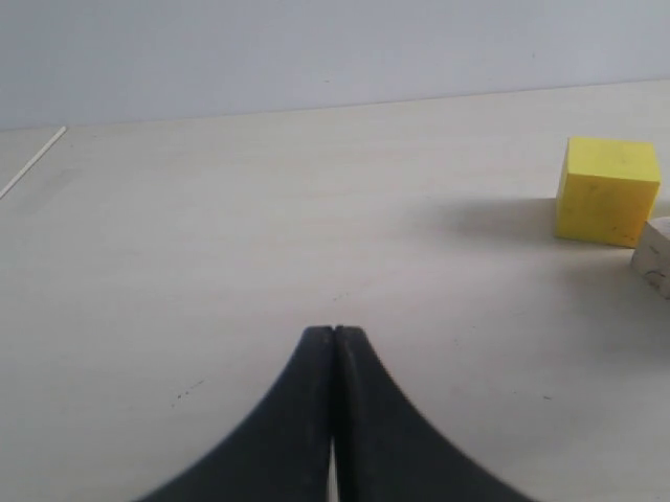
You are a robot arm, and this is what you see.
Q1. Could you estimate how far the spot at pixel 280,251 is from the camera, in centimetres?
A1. 42.7 centimetres.

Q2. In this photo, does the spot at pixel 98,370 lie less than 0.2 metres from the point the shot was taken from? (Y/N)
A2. N.

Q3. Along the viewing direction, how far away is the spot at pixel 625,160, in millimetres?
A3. 384 millimetres.

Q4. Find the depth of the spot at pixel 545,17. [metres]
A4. 0.597 metres.

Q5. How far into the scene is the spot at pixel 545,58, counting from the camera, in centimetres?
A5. 62.6 centimetres.

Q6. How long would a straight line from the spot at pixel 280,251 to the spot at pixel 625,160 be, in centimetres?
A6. 27.2 centimetres.

